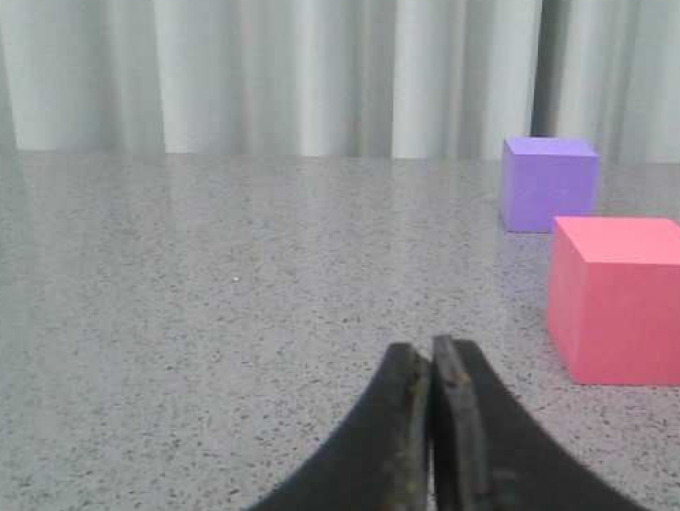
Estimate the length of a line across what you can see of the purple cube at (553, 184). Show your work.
Physical size ≈ 6.8 cm
Endpoints: (502, 183), (594, 186)
Size in the image = √((594 - 502)² + (186 - 183)²) = 92 px
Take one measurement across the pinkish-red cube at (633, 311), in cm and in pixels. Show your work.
Physical size ≈ 8.1 cm
Endpoints: (631, 384), (637, 219)
Size in the image = √((637 - 631)² + (384 - 219)²) = 165 px
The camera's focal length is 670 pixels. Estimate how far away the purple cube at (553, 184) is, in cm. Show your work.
Distance from the camera = focal length · physical size / size in the image = 670 · 6.8 / 92 = 49.5 cm
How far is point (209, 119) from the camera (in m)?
0.698
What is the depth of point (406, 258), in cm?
44.1
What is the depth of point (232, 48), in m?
0.690
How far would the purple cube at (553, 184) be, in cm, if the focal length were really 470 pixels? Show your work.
Distance from the camera = focal length · physical size / size in the image = 470 · 6.8 / 92 = 34.7 cm
